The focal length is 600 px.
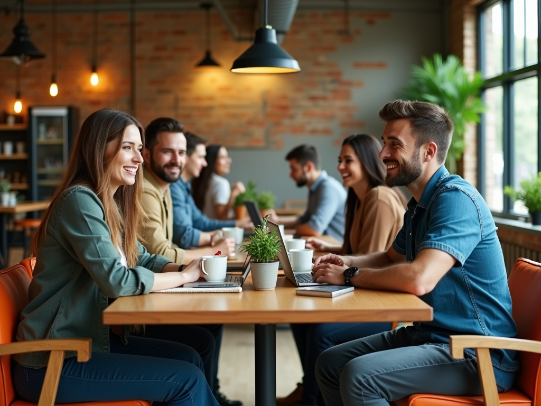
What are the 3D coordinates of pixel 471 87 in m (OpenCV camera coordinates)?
(2.24, -1.29, 6.71)

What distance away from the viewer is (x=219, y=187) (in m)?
5.74

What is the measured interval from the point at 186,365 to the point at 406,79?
7119 mm

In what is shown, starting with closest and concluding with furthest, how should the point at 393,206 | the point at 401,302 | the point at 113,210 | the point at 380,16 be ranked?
the point at 401,302
the point at 113,210
the point at 393,206
the point at 380,16

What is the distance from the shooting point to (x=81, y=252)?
1.82m

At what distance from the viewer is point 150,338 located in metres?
2.52

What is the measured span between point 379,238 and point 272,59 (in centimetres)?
107

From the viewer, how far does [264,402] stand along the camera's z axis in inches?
80.4

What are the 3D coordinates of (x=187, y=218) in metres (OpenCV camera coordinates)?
(-0.51, 0.10, 3.68)

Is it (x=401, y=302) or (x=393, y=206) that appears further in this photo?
(x=393, y=206)

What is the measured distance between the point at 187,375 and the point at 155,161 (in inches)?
66.8

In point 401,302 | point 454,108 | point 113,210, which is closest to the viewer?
point 401,302

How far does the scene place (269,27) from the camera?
10.8 feet

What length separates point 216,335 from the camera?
127 inches

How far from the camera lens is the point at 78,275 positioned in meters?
1.91

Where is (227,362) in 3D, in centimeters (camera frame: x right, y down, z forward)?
(-29, 107, 405)

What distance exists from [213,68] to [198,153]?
4.22 meters

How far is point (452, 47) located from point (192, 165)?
4.98 m

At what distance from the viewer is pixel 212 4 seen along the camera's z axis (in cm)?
816

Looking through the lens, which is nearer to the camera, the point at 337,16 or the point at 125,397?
the point at 125,397

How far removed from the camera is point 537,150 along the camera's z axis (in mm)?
5762

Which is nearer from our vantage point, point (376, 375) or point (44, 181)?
point (376, 375)

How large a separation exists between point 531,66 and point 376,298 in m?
4.74
